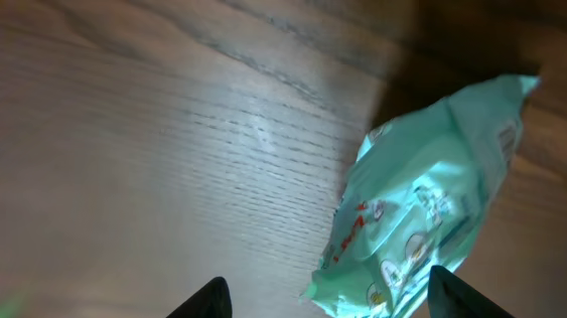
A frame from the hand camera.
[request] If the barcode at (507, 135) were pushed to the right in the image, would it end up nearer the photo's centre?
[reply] no
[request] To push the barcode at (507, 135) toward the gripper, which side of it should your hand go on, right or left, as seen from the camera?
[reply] right
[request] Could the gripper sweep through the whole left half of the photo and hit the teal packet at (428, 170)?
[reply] no
